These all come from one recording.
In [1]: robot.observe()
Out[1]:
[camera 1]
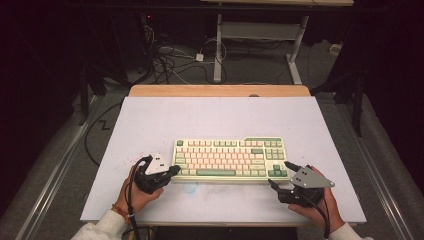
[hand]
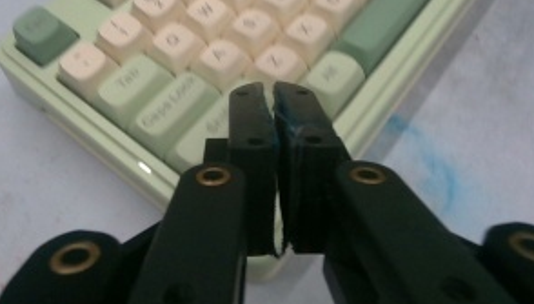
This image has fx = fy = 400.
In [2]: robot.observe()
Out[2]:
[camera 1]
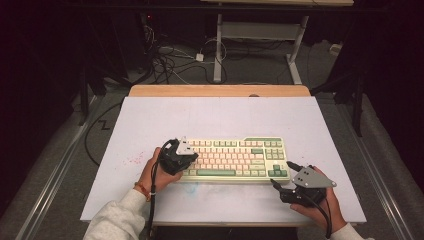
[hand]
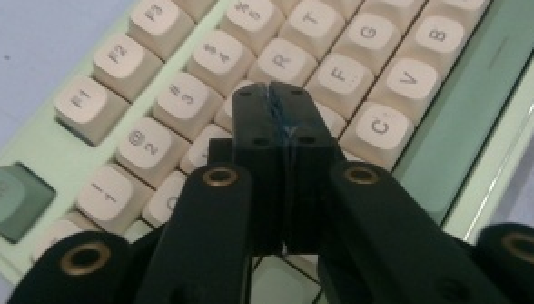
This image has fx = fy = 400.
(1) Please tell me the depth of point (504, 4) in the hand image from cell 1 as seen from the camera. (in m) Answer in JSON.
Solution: {"result_m": 0.187}
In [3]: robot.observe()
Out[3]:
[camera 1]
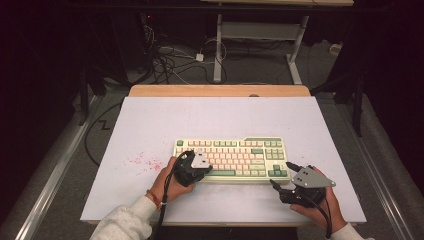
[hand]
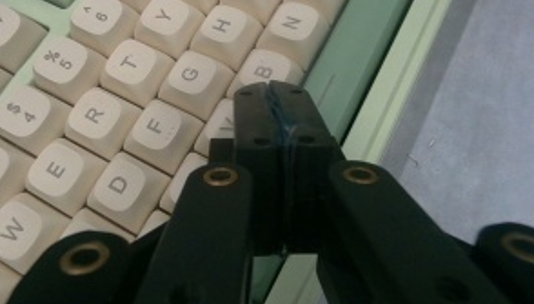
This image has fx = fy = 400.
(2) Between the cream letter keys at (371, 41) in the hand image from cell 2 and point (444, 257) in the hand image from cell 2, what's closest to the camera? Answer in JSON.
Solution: {"result": "point (444, 257) in the hand image from cell 2"}
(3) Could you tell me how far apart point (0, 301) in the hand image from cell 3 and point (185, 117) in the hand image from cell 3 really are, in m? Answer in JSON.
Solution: {"result_m": 0.067}
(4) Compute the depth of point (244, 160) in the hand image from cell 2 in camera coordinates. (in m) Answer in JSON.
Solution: {"result_m": 0.084}
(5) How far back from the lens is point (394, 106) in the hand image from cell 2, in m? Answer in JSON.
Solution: {"result_m": 0.122}
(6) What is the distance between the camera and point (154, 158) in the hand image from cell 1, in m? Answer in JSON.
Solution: {"result_m": 0.131}
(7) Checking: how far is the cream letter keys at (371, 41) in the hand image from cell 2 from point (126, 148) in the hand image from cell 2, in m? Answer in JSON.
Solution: {"result_m": 0.085}
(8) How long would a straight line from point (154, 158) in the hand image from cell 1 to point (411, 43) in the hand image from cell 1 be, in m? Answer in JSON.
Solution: {"result_m": 0.105}
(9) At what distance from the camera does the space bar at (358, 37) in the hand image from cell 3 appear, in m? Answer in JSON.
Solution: {"result_m": 0.117}
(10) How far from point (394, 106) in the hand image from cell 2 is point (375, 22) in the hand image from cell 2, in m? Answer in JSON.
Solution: {"result_m": 0.030}
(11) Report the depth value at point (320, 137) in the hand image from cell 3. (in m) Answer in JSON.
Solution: {"result_m": 0.085}
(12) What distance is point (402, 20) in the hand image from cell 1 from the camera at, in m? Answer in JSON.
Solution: {"result_m": 0.153}
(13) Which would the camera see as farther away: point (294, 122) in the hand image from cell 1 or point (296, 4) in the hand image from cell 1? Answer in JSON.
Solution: {"result": "point (296, 4) in the hand image from cell 1"}
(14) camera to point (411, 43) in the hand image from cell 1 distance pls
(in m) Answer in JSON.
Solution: {"result_m": 0.153}
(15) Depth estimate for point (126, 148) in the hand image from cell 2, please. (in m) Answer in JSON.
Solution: {"result_m": 0.118}
